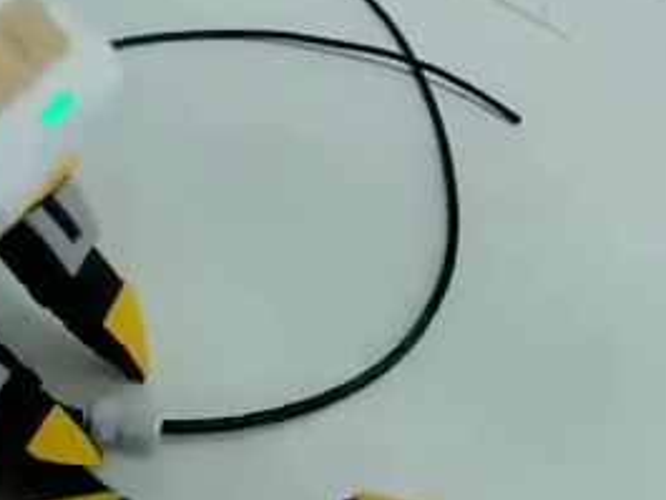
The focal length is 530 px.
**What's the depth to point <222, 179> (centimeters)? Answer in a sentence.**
Seen from the camera, point <222, 179> lies at a depth of 28.9 centimeters.

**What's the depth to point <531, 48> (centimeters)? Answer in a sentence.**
Seen from the camera, point <531, 48> lies at a depth of 46.5 centimeters.

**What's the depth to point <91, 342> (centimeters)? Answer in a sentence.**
Seen from the camera, point <91, 342> lies at a depth of 18.7 centimeters.

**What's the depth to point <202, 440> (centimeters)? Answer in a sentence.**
Seen from the camera, point <202, 440> lies at a depth of 20.7 centimeters.

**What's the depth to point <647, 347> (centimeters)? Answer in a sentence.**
Seen from the camera, point <647, 347> lies at a depth of 29.3 centimeters.

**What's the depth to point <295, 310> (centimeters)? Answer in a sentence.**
Seen from the camera, point <295, 310> lies at a depth of 25.3 centimeters.

